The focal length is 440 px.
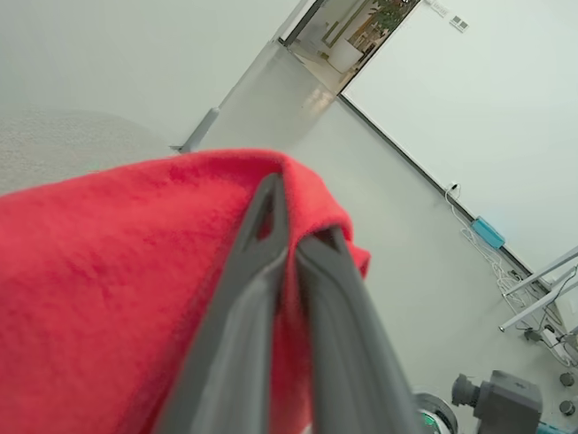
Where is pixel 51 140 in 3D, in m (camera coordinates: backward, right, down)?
(-0.503, -0.289, -0.093)

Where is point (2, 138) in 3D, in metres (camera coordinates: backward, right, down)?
(-0.442, -0.311, -0.084)

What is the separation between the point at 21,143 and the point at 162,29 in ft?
1.863

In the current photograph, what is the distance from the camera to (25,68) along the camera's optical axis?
748 mm

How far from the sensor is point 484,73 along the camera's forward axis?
3.409 m

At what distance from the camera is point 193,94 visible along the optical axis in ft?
3.911

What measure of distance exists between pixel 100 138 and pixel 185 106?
0.656 meters

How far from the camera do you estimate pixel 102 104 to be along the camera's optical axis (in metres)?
0.970

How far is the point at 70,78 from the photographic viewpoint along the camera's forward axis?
83.9 cm

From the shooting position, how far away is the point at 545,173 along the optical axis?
11.226 feet

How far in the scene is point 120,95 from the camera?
3.246 feet

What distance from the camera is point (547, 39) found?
10.725 feet

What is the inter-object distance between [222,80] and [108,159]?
76.0 centimetres

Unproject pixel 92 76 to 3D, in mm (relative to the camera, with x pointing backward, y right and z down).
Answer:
(-876, -422, -301)

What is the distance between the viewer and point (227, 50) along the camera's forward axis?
1.141 m
